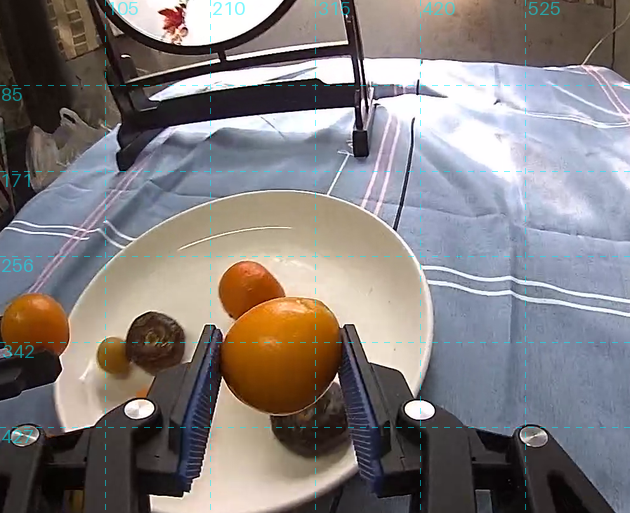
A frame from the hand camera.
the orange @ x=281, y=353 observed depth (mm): 106
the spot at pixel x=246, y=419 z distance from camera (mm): 214
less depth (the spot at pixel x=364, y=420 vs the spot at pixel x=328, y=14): spot at pixel x=364, y=420
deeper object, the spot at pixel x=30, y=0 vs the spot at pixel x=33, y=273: spot at pixel x=30, y=0
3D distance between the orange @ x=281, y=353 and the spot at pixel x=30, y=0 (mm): 1780
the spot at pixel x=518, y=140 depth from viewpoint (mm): 388
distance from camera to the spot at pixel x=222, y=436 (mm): 207
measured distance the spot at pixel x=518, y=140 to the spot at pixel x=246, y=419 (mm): 394
